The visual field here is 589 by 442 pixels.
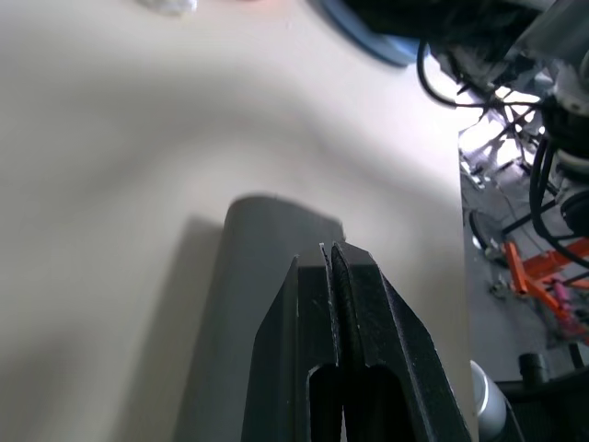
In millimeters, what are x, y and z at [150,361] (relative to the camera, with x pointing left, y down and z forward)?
(51, 50, 130)

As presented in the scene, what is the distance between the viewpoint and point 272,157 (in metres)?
0.236

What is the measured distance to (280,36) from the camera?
0.353 m

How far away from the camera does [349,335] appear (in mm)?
64

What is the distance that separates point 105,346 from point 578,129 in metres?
0.300

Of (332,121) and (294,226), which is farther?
(332,121)

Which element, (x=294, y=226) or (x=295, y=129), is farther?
(x=295, y=129)

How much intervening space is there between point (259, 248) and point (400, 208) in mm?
172

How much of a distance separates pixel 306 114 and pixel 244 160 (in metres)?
0.096

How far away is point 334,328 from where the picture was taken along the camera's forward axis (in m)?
0.064

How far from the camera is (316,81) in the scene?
13.20 inches

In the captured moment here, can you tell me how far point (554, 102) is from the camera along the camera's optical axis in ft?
0.770

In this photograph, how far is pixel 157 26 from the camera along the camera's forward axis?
253 millimetres

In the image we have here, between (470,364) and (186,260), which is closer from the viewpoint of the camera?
(186,260)

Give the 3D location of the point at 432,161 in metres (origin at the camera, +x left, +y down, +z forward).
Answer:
(-0.143, -0.063, 0.374)

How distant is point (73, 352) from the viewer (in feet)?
0.390

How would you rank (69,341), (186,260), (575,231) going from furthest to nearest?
(575,231) > (186,260) > (69,341)

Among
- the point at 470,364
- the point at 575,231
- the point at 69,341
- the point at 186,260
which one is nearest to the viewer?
the point at 69,341

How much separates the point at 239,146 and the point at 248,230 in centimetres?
9.0

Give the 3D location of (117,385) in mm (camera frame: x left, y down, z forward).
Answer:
(59, 54, 120)

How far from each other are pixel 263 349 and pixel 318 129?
244 millimetres

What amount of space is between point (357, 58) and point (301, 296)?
42.4 cm

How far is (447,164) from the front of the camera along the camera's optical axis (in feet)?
1.288
